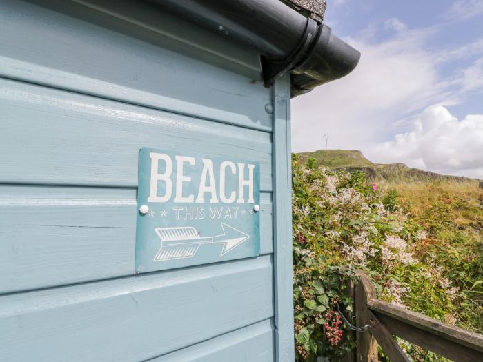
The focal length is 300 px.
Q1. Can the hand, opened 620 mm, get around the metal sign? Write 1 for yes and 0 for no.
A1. 1

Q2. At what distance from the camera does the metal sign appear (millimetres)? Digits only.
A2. 629

